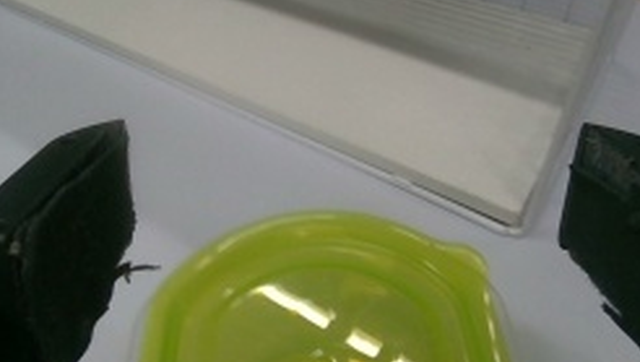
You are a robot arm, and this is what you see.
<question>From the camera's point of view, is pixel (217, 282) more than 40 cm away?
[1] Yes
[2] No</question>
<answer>2</answer>
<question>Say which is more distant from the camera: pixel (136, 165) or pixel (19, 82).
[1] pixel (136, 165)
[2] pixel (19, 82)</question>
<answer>2</answer>
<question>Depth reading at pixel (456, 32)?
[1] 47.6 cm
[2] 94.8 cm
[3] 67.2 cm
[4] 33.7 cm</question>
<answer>4</answer>
